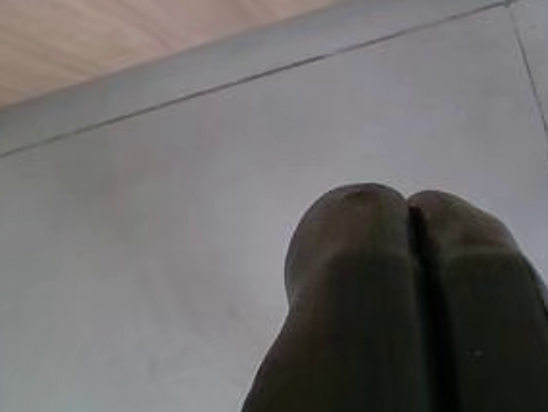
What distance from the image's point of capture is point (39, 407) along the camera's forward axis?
0.731 m

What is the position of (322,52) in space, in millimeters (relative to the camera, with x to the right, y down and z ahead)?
(42, -134, 675)

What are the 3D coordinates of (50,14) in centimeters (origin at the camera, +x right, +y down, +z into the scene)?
(-14.1, -12.2, 50.4)

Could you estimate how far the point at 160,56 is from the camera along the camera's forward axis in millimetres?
673

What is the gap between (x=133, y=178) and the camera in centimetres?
71.0

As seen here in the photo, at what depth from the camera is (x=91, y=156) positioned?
71.9 centimetres

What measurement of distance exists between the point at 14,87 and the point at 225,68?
0.176 metres

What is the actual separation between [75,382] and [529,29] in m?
0.508

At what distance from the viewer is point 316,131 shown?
67.5cm

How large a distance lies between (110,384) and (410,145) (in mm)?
342

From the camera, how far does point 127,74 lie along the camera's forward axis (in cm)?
71.1

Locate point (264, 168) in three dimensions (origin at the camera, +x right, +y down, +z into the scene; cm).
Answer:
(-0.8, -3.3, 68.4)

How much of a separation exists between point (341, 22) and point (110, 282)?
1.016ft

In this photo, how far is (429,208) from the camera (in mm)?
87

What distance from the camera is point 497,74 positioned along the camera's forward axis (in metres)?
0.644

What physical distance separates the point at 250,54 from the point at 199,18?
110 mm

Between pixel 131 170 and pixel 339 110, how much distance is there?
0.639 ft

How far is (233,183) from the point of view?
0.690m
